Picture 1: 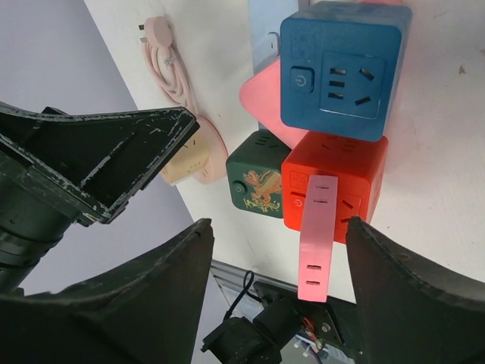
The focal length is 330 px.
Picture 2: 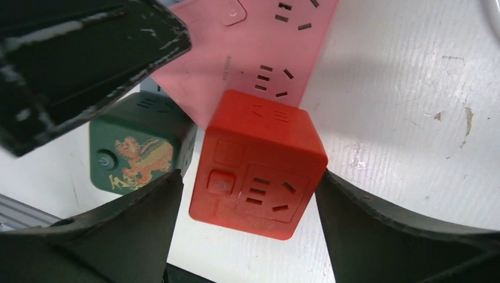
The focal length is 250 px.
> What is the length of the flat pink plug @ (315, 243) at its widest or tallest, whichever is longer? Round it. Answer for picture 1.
7 cm
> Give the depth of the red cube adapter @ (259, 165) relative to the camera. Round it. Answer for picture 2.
11 cm
